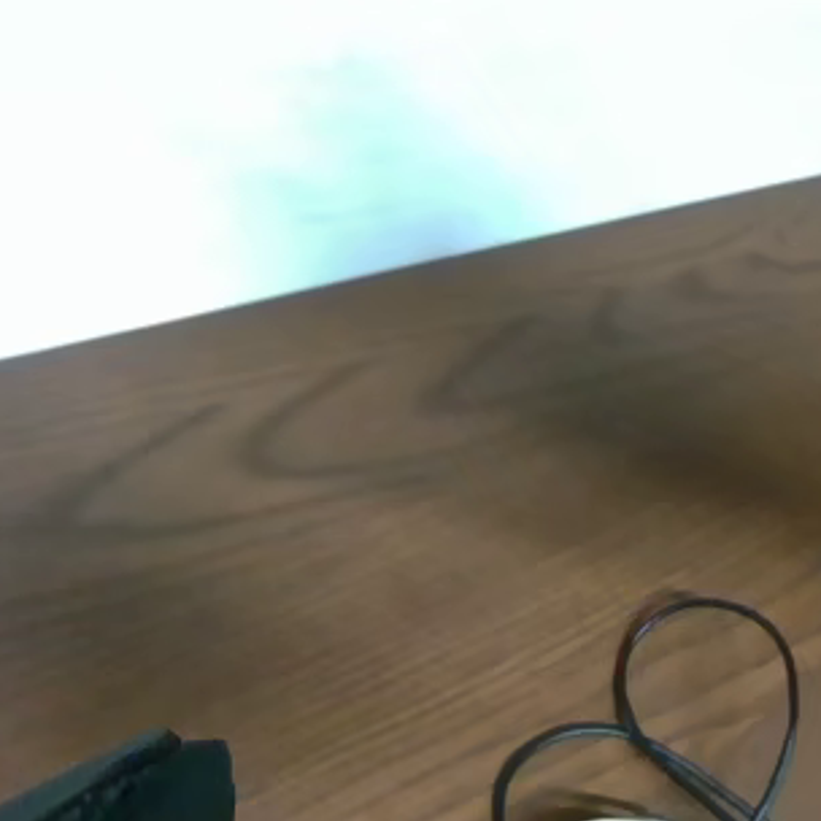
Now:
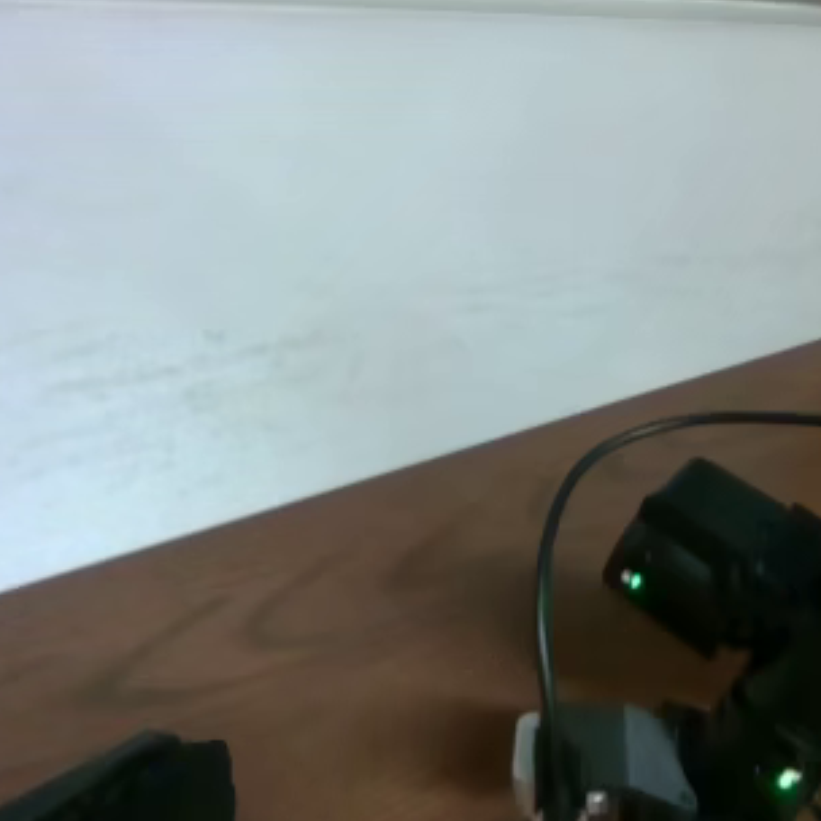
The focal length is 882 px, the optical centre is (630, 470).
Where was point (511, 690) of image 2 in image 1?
[578, 553]
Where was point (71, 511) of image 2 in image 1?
[7, 276]
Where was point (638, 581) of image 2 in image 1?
moved
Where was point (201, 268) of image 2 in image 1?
out of view
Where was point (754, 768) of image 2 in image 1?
moved
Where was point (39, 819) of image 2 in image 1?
on the gripper
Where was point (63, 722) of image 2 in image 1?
[6, 558]
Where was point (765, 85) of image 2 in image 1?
out of view
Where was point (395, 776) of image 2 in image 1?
[437, 653]
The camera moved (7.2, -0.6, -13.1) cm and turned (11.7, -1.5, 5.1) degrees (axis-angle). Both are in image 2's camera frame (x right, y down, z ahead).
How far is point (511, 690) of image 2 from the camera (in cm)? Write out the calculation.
Match in image 1: (578, 553)
Lens distortion: small
Without the rotation = (578, 553) rotated by (-11.7, 1.5, -5.1) degrees = (616, 744)
Disparity in x = 616 - 511 = 105 px
Pixels from centre = 616 - 630 = -14 px
Depth = (focal length · move right - pixels from centre · move ahead) / disparity = (882 · 7.2 - (-14) · (-13.1)) / 105 = (6350.4 - 183.4) / 105 = 6167 / 105 = 58.7 cm
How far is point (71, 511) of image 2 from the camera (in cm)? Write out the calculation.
Match in image 1: (7, 276)
Lens distortion: too large to triangulate
Depth by eye ≈ 55.4 cm
